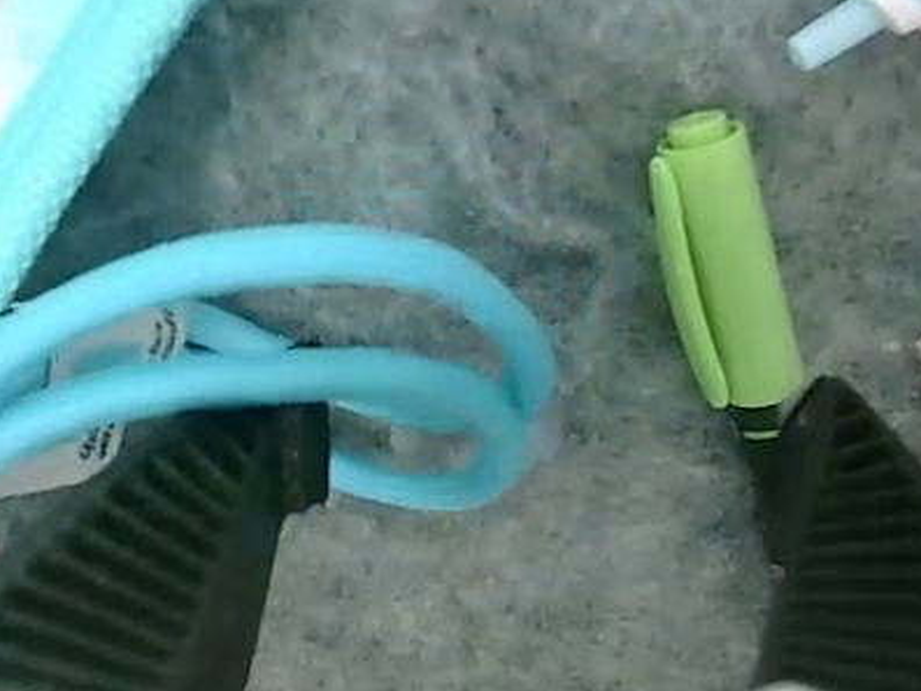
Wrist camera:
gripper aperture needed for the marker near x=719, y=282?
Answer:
1.5 cm
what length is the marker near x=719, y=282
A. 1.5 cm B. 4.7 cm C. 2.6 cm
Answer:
B. 4.7 cm
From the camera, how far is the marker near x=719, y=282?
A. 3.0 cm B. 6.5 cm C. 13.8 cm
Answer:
C. 13.8 cm
